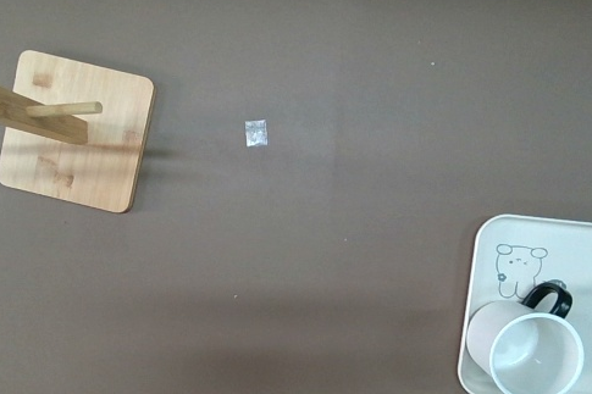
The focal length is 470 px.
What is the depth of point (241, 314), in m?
0.565
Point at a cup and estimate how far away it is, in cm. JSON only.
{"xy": [529, 348], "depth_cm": 55.9}
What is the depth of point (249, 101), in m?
0.545
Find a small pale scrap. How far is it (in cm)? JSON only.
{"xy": [254, 127], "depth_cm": 54.8}
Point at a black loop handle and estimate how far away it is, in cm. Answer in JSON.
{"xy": [540, 292], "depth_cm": 53.7}
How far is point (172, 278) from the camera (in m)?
0.564
